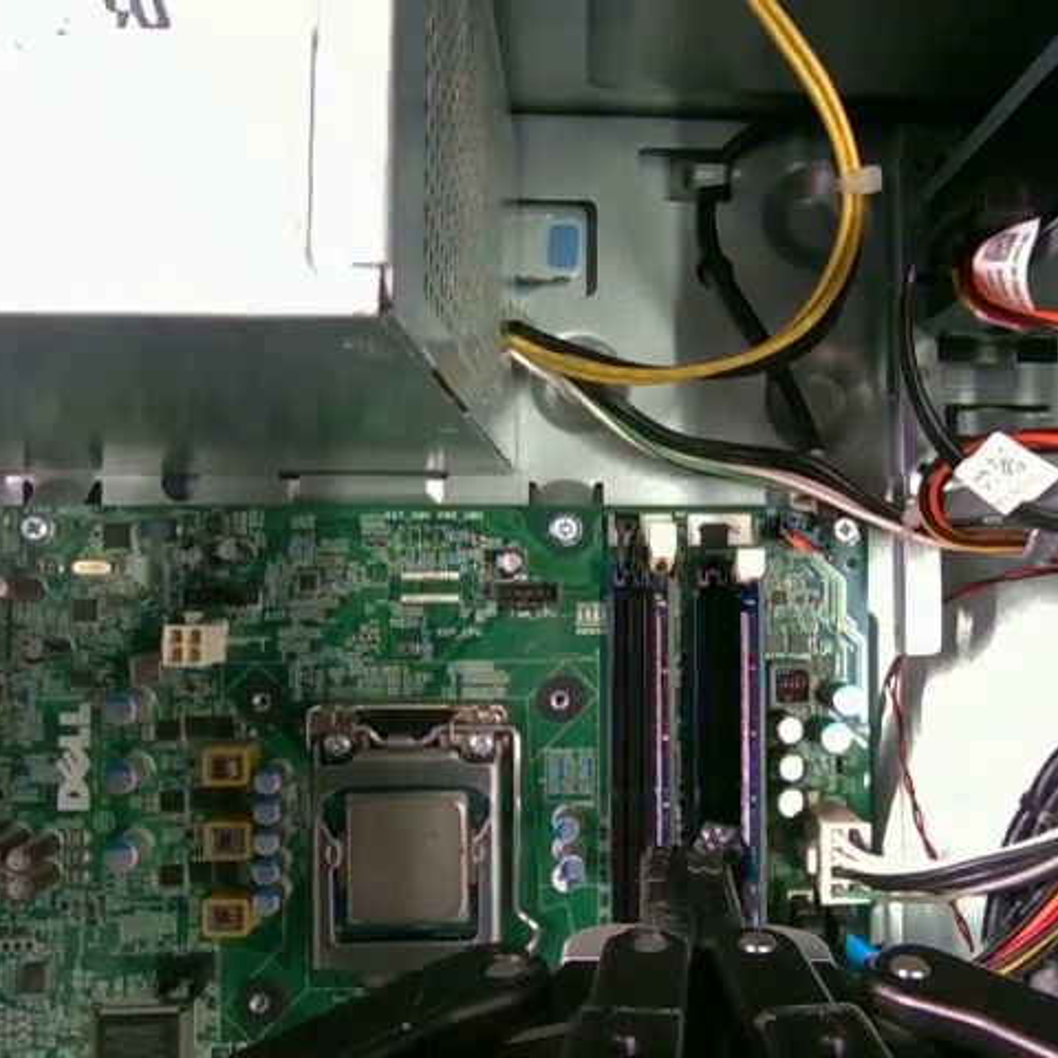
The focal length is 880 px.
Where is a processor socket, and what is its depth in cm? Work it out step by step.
Location: (408, 854)
Endpoints: (406, 792), (406, 931)
Apparent span = 931 - 792 = 139 px
True span ≈ 3.4 cm
Depth = focal length * true span / apparent span = 880 * 3.4 / 139 = 21.5 cm
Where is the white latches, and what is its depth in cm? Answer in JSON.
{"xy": [750, 565], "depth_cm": 20.7}
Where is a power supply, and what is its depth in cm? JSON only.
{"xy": [150, 153], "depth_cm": 8.2}
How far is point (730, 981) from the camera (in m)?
0.095
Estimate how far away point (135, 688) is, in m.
0.216
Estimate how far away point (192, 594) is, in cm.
21.9
